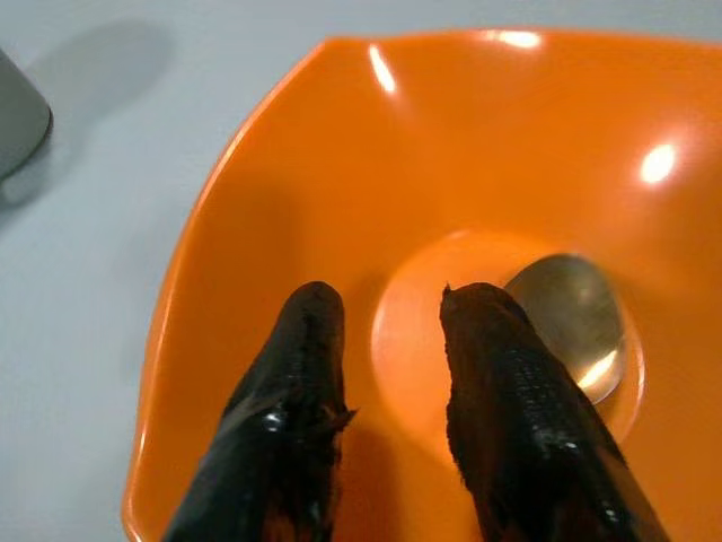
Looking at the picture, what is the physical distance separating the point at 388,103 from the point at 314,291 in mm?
91

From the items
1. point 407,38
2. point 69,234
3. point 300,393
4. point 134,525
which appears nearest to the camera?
point 300,393

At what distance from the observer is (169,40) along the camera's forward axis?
0.841 feet

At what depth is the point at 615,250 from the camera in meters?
0.16

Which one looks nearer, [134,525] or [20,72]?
[134,525]

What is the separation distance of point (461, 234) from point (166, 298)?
0.11 meters

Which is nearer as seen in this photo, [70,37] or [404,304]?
[404,304]

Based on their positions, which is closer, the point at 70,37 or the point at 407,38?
the point at 407,38

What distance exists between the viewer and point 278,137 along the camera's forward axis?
14.2 cm

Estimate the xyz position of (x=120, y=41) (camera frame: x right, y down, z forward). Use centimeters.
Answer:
(-13.7, -12.9, 26.0)

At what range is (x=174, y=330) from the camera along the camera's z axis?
116 millimetres

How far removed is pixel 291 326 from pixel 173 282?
5.5 cm

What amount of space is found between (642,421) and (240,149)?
144 millimetres

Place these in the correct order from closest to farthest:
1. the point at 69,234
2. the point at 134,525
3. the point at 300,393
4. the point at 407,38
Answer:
the point at 300,393
the point at 134,525
the point at 407,38
the point at 69,234

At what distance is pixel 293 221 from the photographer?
14.6cm

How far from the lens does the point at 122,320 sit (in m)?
0.18

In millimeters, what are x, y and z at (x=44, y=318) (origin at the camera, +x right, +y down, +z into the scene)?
(-128, 21, 185)

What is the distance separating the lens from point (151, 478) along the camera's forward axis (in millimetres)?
102

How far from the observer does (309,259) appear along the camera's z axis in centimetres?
14.9

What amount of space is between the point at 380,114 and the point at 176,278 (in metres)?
0.09

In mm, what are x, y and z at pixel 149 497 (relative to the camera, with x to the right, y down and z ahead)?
(-46, 50, 100)

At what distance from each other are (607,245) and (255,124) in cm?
12.4

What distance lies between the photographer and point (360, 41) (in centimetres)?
14.9
